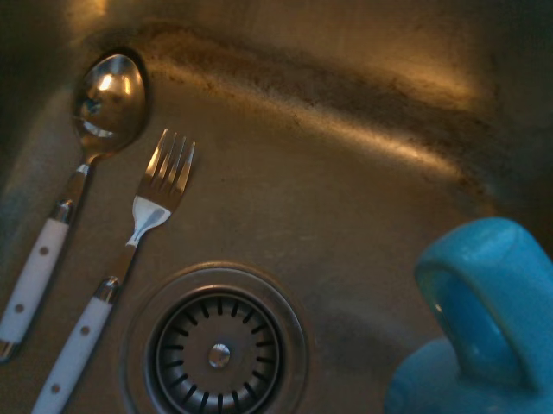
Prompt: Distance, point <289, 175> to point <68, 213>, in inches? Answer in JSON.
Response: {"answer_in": 5.9}

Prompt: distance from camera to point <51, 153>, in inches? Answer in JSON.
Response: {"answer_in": 14.0}

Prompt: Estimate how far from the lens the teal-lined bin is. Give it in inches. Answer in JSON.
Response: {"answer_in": null}

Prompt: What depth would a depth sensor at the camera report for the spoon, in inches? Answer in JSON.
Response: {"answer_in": 13.8}

